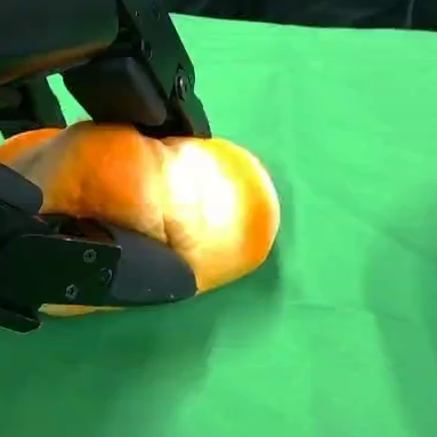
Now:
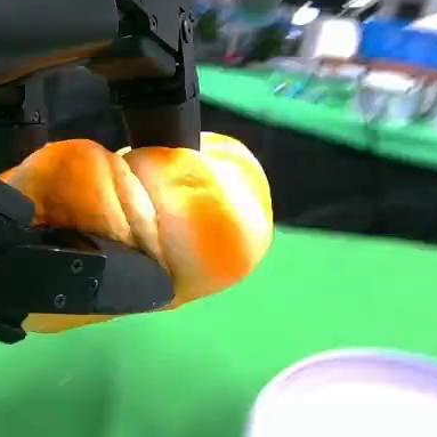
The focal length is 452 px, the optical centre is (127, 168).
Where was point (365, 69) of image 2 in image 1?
out of view
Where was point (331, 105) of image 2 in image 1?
out of view
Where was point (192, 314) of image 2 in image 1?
[364, 124]
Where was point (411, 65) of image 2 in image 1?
out of view
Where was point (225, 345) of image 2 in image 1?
[411, 150]
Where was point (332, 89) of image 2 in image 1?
out of view
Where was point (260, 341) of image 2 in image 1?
out of view
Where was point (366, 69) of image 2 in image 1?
out of view
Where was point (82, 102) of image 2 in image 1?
out of view
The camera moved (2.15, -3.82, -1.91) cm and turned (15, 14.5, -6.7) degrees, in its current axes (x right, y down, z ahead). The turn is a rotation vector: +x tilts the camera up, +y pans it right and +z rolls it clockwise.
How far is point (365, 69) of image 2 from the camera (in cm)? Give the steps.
Match in image 1: out of view, so can't triangulate
Depth by eye ≈ 80.5 cm
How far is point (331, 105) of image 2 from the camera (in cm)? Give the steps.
Match in image 1: out of view, so can't triangulate
Depth by eye ≈ 82.5 cm
